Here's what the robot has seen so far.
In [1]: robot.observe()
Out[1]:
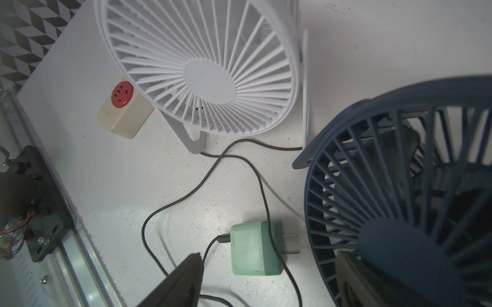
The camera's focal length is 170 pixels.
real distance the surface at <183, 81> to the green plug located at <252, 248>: 5 inches.
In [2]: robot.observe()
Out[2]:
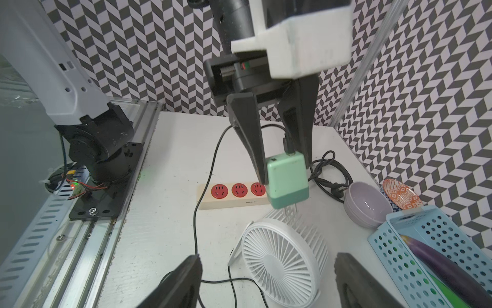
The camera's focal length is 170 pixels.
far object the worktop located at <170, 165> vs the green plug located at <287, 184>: The worktop.
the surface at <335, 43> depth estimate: 3 inches.
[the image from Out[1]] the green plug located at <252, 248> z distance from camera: 6 inches.
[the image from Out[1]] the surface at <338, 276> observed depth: 3 inches.
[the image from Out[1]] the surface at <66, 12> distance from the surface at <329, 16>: 21 inches.
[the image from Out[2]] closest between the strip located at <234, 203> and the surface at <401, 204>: The strip located at <234, 203>.
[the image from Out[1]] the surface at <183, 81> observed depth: 5 inches.
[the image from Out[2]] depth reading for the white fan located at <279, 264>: 9 inches.
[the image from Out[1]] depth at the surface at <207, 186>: 8 inches.
